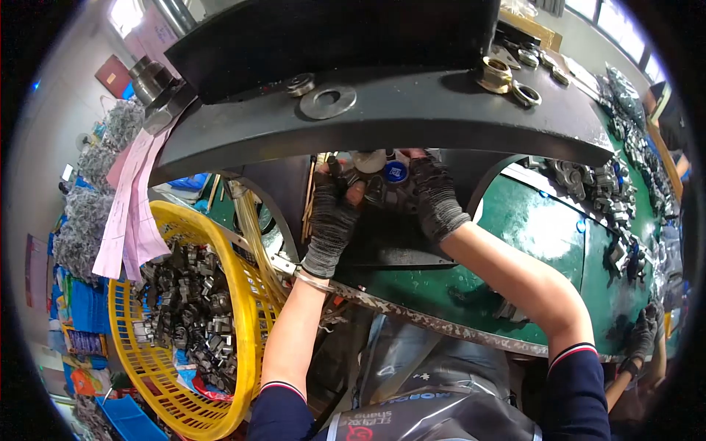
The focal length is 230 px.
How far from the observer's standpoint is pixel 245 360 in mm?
243

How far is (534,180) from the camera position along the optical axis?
1.056 ft

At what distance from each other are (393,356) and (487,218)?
0.329 m

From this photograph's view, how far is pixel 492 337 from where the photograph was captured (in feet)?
0.865

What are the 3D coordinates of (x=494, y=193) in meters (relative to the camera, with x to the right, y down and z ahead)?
(0.243, -0.061, 0.333)

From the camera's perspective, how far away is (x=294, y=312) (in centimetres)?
26.5

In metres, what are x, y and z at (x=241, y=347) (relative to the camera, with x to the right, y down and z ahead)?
(-0.153, 0.161, 0.248)

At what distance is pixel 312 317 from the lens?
28.4 centimetres

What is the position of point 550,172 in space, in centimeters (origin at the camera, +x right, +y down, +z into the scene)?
(40.7, -11.7, 32.4)

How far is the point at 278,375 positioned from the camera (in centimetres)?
24.5

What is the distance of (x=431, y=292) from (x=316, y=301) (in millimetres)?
164

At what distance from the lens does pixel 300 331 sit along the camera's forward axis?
26.6 centimetres

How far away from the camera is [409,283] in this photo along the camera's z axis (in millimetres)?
318

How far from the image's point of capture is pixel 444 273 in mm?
312

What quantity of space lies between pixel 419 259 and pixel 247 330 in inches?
10.35
